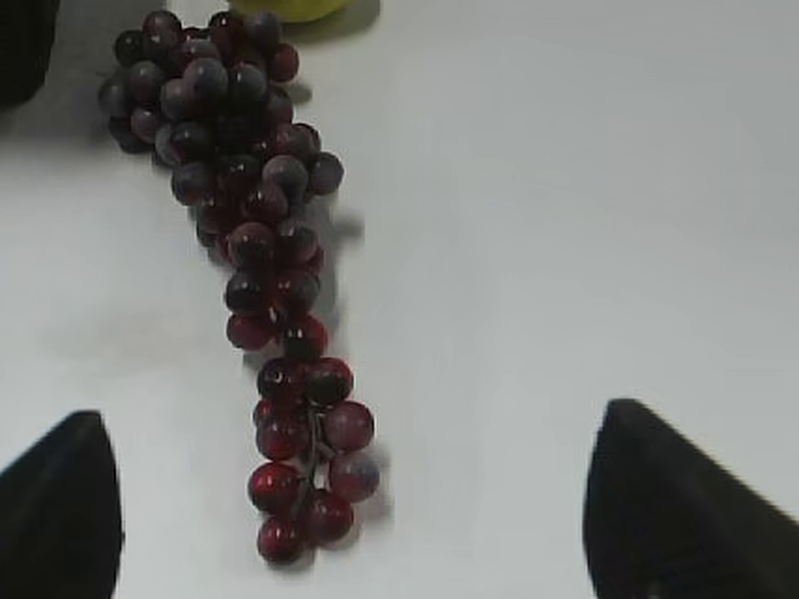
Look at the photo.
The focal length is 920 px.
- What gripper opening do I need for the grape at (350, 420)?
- ~1.9 centimetres
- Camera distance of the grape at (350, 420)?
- ~36.1 centimetres
